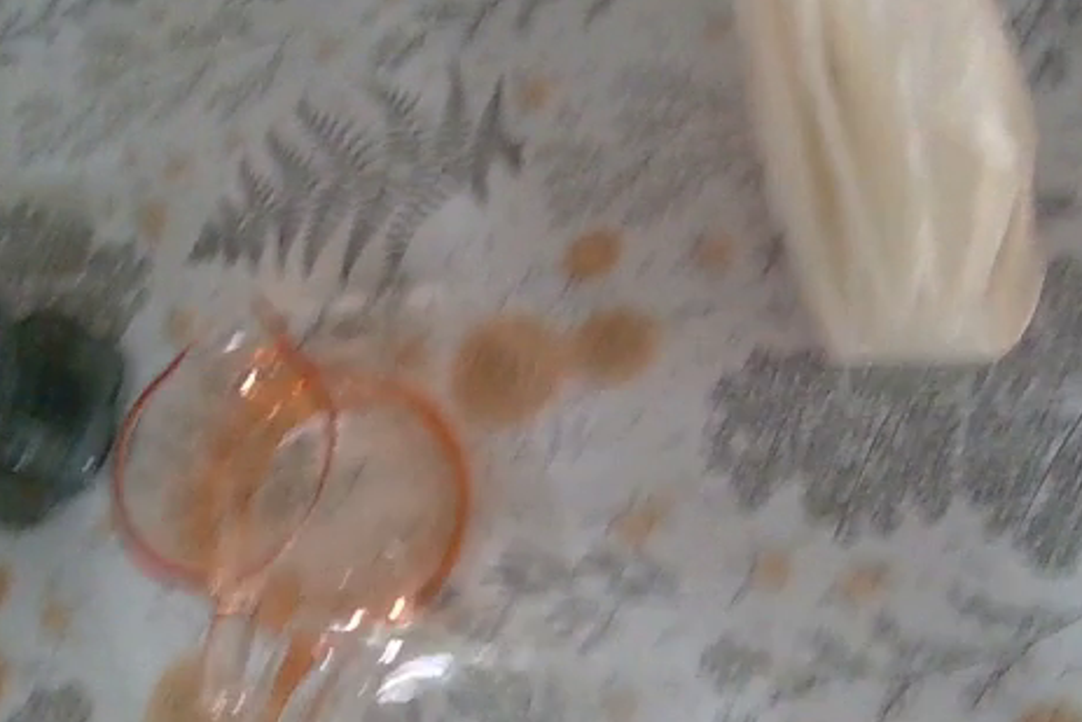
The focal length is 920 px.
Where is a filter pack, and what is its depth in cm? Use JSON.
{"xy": [889, 125], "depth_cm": 23.8}
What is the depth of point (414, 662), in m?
0.32
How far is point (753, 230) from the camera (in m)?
0.34
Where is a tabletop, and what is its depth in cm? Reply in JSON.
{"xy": [910, 496], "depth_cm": 29.4}
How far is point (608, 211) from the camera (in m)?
0.35
